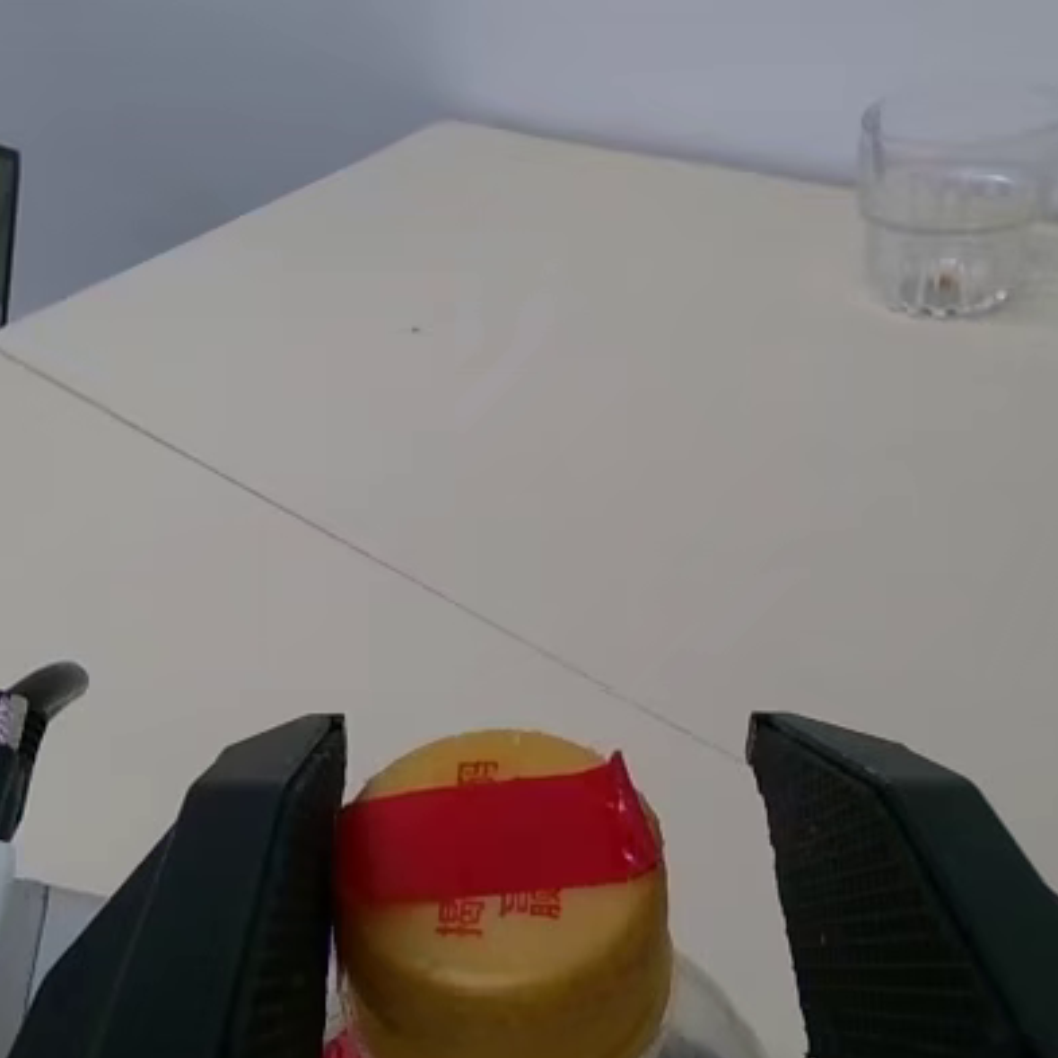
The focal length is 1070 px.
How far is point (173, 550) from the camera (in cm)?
44.4
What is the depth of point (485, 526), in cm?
42.1
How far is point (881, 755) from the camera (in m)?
0.086
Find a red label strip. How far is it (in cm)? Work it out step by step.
Location: (537, 833)
Edge pixels: (338, 869), (645, 813)
Size in the image = √((645 − 338)² + (869 − 813)²) = 312 px
True size ≈ 2.6 cm
Depth = focal length × true size ÷ size in the image = 1070 × 2.6 ÷ 312 = 8.9 cm
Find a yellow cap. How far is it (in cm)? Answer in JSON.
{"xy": [512, 1008], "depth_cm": 8.0}
